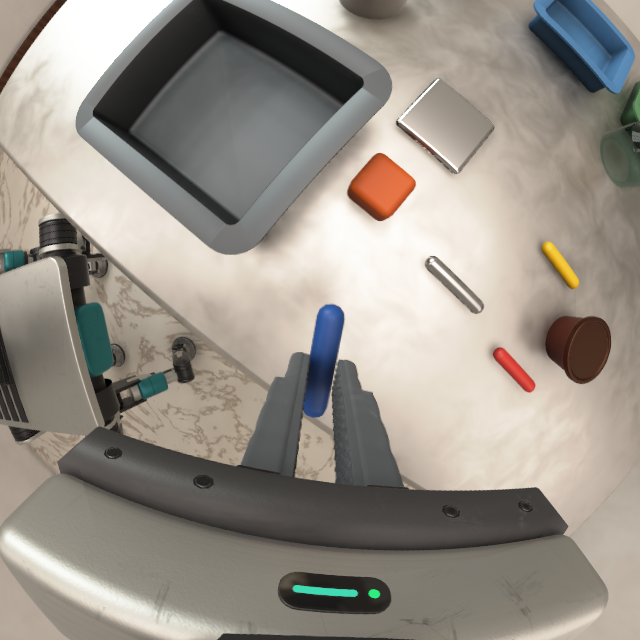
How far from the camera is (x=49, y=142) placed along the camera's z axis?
302mm

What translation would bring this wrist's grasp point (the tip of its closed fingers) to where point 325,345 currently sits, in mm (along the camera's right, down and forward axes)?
(3, -19, -5)

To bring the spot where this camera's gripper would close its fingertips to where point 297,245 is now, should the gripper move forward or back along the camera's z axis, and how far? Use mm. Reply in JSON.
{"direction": "forward", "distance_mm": 131}

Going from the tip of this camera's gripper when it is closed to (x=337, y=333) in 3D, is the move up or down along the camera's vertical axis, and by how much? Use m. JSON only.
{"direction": "up", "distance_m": 0.026}

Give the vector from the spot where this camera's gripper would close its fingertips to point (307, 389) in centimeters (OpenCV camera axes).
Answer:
(-0.9, 1.1, 0.4)

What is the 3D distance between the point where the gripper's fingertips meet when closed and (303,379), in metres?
0.045

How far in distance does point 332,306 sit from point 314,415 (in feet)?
0.242

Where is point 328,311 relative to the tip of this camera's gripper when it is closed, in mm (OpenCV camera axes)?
(4, -39, -8)

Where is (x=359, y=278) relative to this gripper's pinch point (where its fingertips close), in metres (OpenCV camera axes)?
(0.041, -0.078, 0.137)

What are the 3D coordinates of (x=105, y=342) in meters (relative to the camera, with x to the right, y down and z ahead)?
(-0.460, 0.048, 0.594)

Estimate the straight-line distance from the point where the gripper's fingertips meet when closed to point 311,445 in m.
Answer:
1.157

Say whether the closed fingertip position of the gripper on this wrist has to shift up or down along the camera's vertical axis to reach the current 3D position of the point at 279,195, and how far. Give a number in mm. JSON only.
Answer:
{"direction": "up", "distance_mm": 135}

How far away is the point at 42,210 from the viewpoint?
1.055 metres

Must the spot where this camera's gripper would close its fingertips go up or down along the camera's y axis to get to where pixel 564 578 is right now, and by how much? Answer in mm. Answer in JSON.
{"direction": "down", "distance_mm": 20}

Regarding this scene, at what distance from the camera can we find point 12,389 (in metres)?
0.491

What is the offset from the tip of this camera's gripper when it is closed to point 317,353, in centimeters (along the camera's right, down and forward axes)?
(-0.2, -1.3, -0.3)

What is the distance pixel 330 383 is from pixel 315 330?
0.120 ft

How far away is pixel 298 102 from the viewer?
0.299 meters

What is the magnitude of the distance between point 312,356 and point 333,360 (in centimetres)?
1.4

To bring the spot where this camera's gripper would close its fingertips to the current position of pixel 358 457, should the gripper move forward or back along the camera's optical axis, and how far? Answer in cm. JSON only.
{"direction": "back", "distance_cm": 10.3}
